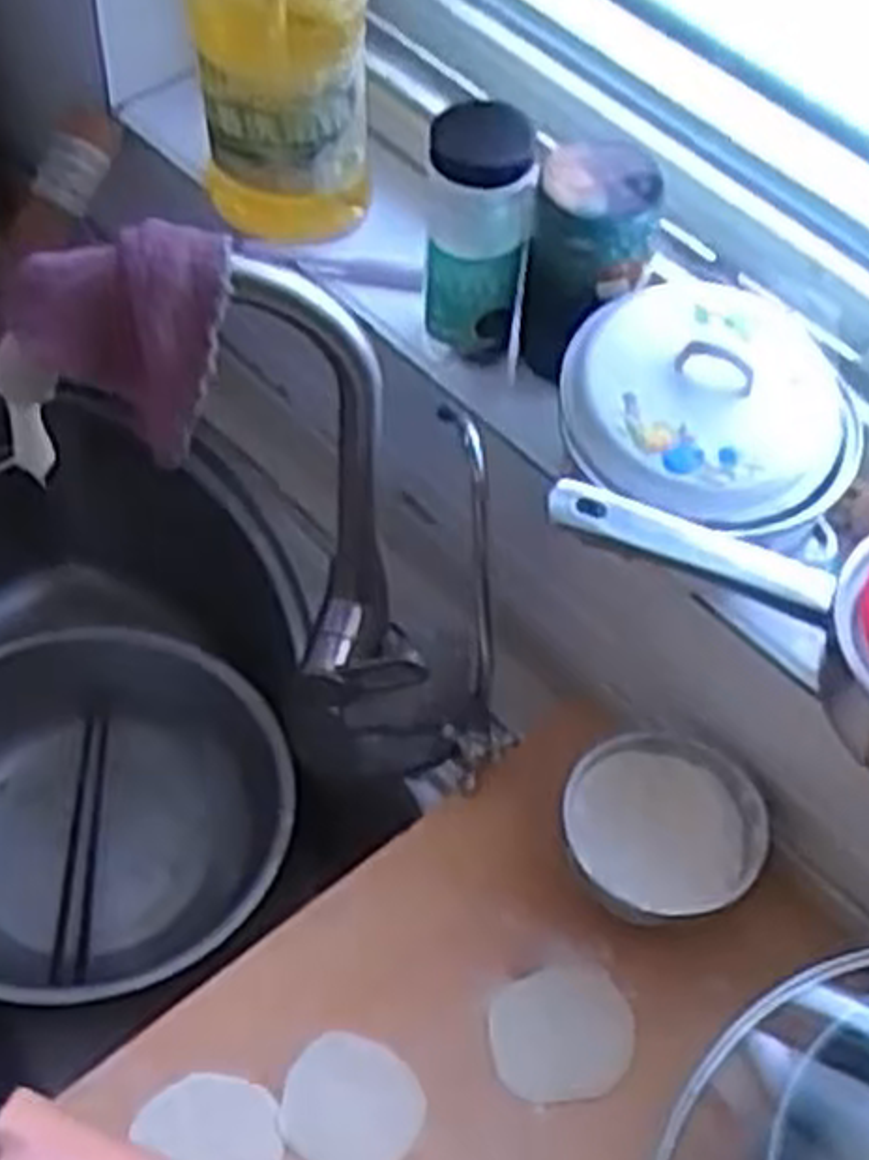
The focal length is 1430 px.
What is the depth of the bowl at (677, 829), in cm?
84.5
